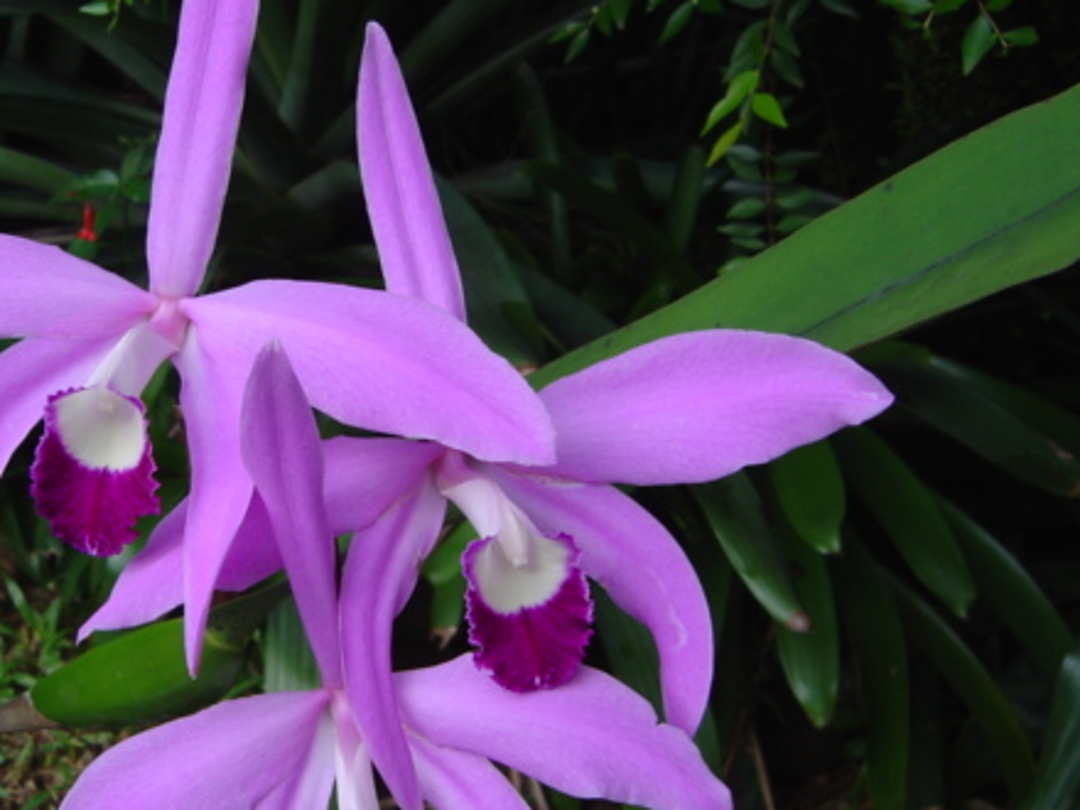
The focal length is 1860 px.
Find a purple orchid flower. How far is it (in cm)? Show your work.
Pixel: (563, 497)
Opposite edges: (165, 519), (872, 416)
Apparent size = √((872 − 165)² + (519 − 416)²) = 714 px
Real size ≈ 13.7 cm
Depth = focal length × real size ÷ apparent size = 1860 × 13.7 ÷ 714 = 35.7 cm
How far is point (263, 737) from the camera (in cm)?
38.1
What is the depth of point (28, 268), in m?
0.352
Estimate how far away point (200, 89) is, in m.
0.359
